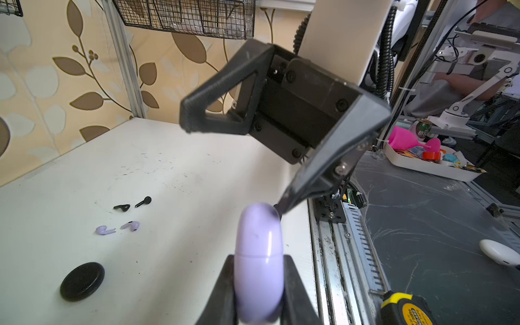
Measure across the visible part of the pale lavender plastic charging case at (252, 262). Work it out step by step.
Physical size ≈ 1.9 cm
Opposite edges: (234, 263), (283, 262)
Size in the image = √((283 − 234)² + (263 − 262)²) = 49 px
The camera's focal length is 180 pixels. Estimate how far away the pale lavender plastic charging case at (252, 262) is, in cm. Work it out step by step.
Depth = focal length × physical size ÷ size in the image = 180 × 1.9 ÷ 49 = 7.0 cm
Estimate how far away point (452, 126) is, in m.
0.951
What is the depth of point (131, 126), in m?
0.696
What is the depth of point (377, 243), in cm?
38.7
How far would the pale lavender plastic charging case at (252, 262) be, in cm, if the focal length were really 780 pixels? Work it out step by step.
Depth = focal length × physical size ÷ size in the image = 780 × 1.9 ÷ 49 = 30.2 cm
